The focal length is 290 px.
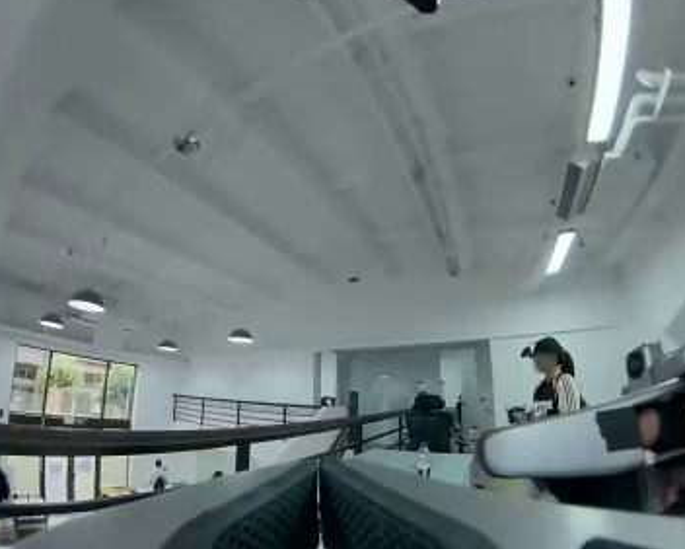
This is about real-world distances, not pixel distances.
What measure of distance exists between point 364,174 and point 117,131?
2.791 m

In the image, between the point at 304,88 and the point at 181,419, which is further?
the point at 181,419

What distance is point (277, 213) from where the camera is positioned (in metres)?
4.191

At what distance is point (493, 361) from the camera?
16.178 feet

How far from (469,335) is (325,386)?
3.242m

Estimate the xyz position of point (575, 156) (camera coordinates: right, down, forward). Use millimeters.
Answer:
(1912, -1030, 2082)

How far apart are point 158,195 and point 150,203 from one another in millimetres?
247

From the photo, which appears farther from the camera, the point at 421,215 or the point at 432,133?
the point at 421,215

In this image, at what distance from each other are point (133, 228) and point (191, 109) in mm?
2539

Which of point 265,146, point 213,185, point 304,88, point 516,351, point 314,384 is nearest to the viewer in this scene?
point 304,88

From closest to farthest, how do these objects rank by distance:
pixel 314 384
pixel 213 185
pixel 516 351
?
pixel 213 185, pixel 516 351, pixel 314 384

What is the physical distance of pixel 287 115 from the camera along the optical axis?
2.704 m

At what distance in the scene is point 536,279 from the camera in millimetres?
5039

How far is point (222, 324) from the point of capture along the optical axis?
741.8 centimetres

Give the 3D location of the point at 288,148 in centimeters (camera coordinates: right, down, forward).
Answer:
(-55.7, -136.7, 308.5)

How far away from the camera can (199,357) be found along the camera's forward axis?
7.308m

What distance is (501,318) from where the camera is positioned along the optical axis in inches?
200.30

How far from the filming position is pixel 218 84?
2.307m

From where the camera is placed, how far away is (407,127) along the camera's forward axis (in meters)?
2.530

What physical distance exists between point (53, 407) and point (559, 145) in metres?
9.747

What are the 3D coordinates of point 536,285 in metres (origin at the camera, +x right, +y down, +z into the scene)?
(3.597, 0.103, 5.004)

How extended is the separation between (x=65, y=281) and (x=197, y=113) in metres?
5.428

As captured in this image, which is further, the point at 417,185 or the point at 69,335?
the point at 69,335
